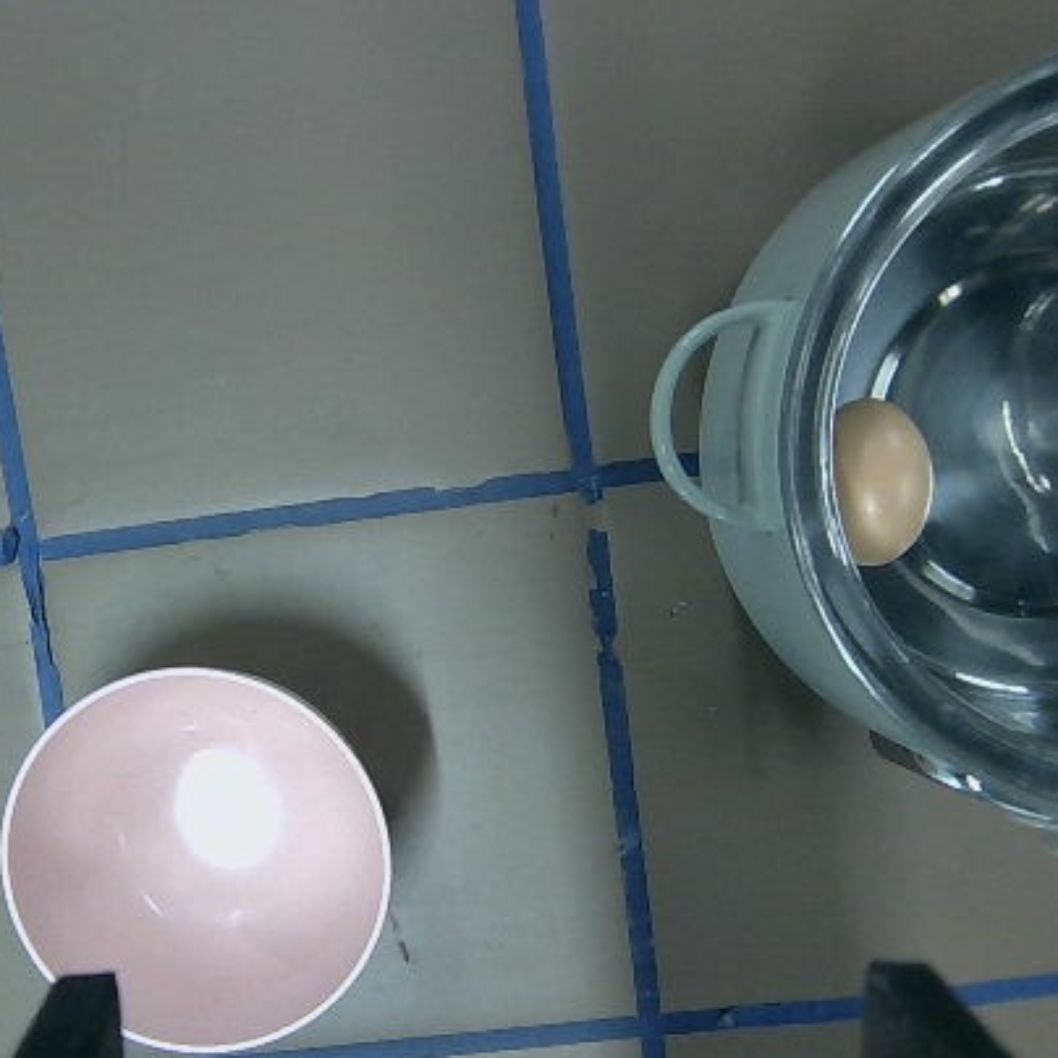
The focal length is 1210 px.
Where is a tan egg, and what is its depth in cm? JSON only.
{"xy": [881, 454], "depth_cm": 42.0}
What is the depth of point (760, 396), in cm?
38.1
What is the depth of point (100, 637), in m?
0.53
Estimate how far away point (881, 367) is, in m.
0.46
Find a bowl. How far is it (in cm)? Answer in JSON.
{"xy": [192, 841], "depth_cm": 52.2}
